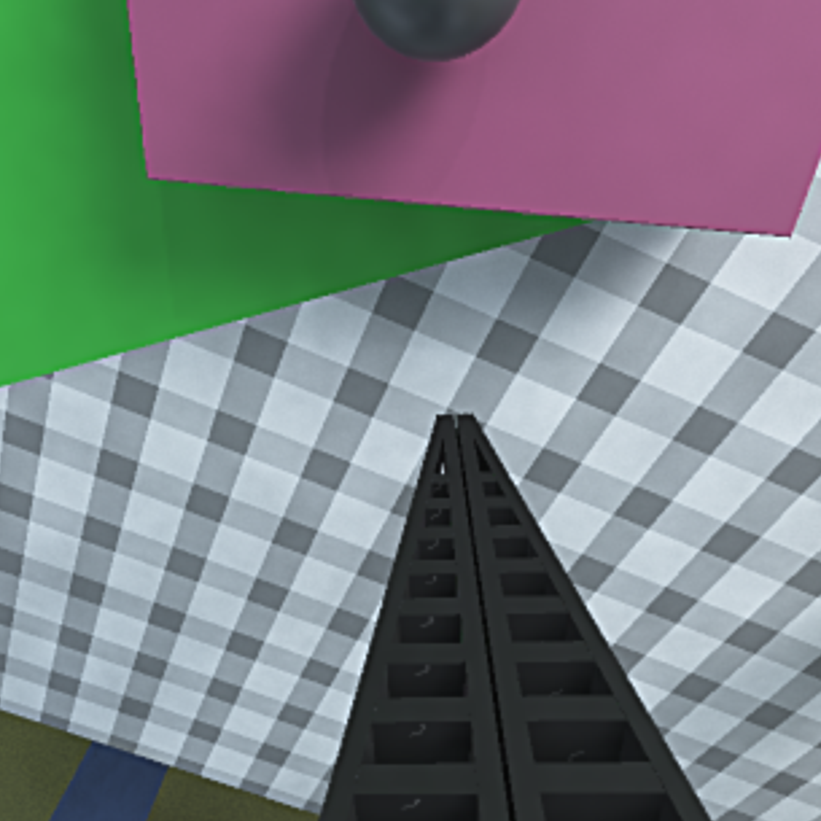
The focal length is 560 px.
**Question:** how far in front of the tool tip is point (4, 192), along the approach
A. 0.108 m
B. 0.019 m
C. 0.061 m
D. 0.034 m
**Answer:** A

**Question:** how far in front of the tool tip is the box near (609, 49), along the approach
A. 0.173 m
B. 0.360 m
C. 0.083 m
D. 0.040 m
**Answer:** D

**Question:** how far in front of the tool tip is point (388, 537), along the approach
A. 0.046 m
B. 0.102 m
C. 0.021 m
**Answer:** B

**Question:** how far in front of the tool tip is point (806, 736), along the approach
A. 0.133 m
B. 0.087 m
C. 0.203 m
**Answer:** B

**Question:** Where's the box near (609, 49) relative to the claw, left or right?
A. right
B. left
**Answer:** A

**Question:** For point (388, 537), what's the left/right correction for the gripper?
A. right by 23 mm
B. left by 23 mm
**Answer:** B

